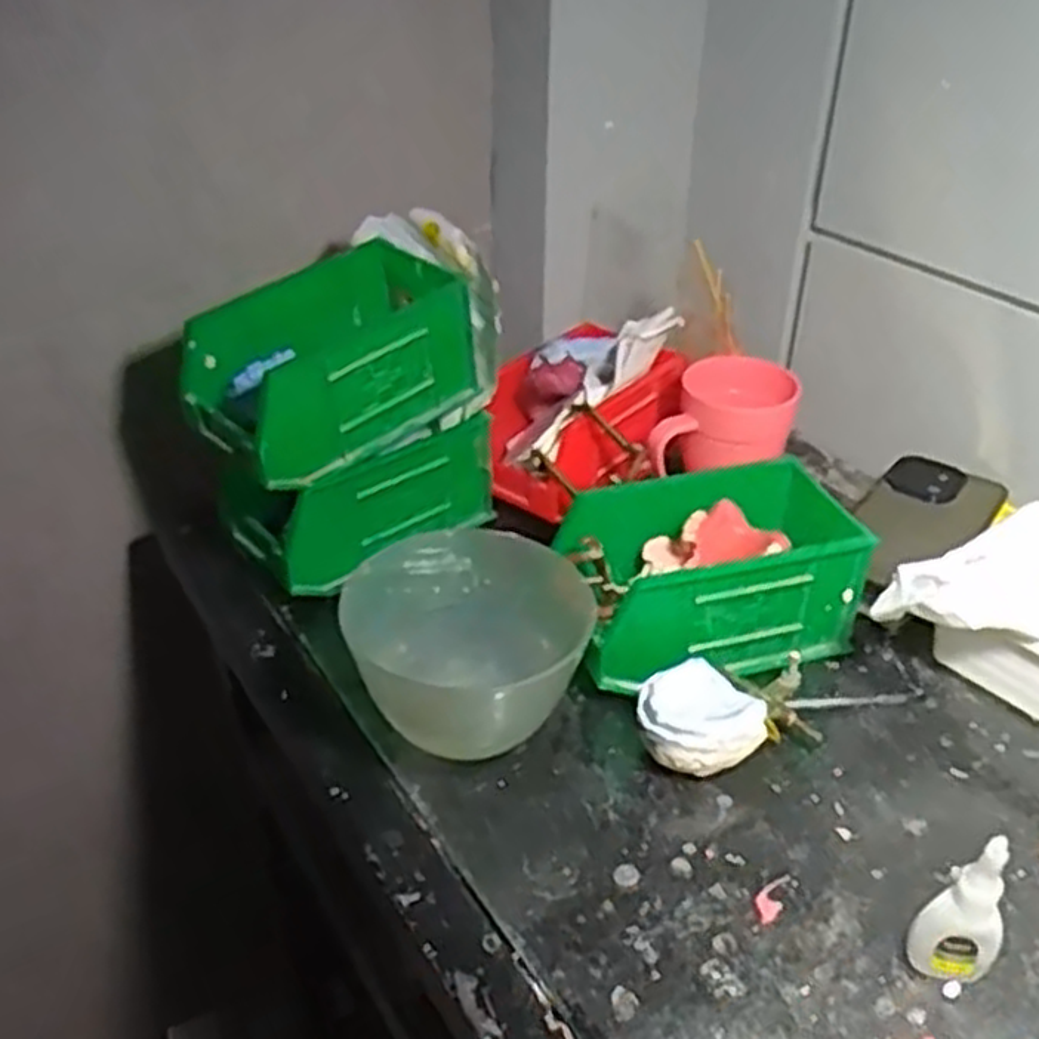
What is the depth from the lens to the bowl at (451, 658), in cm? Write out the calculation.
Edges: (338, 622), (596, 622)
Real span parallel to the image plane ≈ 14.2 cm
Span in pixels = 596 - 338 = 258 px
Focal length ≈ 1020 px
Depth = focal length * real span / span in pixels = 1020 * 14.2 / 258 = 56.1 cm
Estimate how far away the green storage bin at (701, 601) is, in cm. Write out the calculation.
Edges: (594, 590), (877, 543)
Real span parallel to the image plane ≈ 17.6 cm
Span in pixels = sqrt((877 - 594)^2 + (590 - 543)^2) = 287 px
Depth = focal length * real span / span in pixels = 1020 * 17.6 / 287 = 62.6 cm
